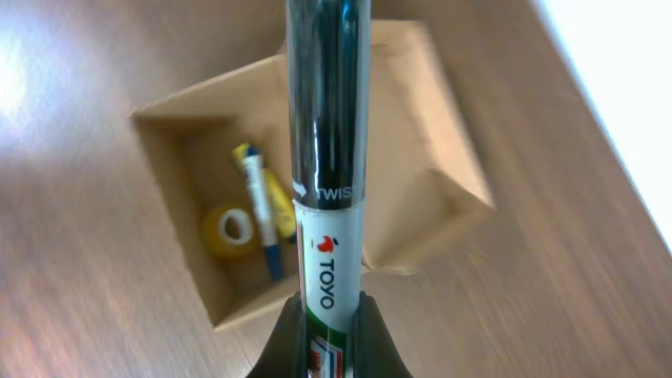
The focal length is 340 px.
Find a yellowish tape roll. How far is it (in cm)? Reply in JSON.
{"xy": [229, 234], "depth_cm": 34.7}
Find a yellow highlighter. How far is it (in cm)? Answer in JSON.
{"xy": [280, 204], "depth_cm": 36.4}
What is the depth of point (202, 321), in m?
0.36
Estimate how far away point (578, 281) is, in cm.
39.2
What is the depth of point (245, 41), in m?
0.38
